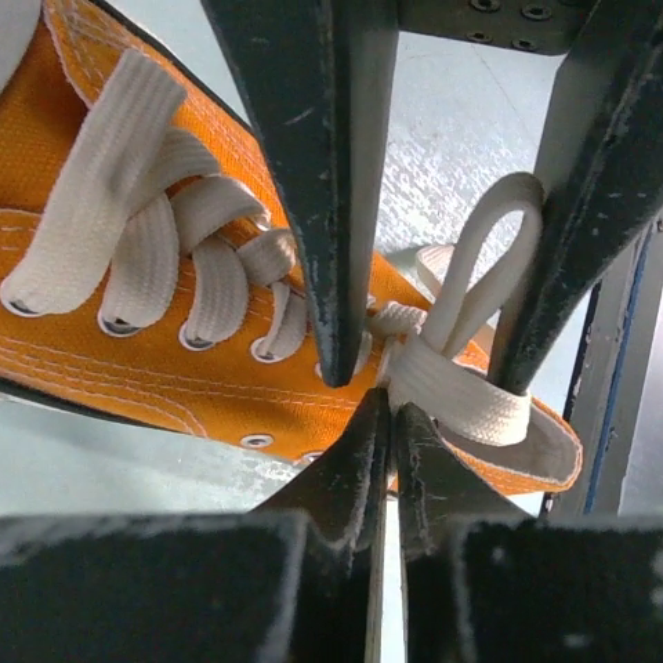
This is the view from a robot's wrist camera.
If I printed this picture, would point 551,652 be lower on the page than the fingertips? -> Yes
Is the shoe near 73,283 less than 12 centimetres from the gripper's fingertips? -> Yes
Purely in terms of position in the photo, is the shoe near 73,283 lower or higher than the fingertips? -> Higher
